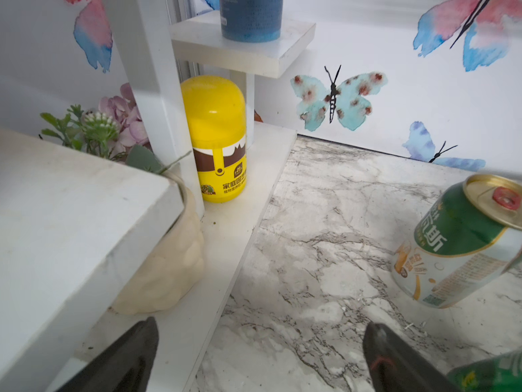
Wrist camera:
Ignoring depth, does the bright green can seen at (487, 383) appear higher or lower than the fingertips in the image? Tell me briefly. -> In the image, the bright green can seen at (487, 383) appears lower than the fingertips.
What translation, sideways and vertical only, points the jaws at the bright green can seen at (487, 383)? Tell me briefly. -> Roughly 144 mm to the right and 70 mm down.
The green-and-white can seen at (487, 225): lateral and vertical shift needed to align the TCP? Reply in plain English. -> Needs 154 mm to the right and 8 mm up to point at the green-and-white can seen at (487, 225).
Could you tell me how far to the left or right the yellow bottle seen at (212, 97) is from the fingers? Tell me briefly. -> It's 43 mm to the left.
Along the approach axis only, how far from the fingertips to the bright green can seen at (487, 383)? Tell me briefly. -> 17 mm.
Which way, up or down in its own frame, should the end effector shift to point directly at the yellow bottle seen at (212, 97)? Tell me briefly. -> Go up.
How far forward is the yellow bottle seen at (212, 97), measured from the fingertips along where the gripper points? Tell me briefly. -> About 168 mm along the axis.
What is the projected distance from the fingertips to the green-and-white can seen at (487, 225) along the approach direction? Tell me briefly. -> The green-and-white can seen at (487, 225) is 67 mm ahead.
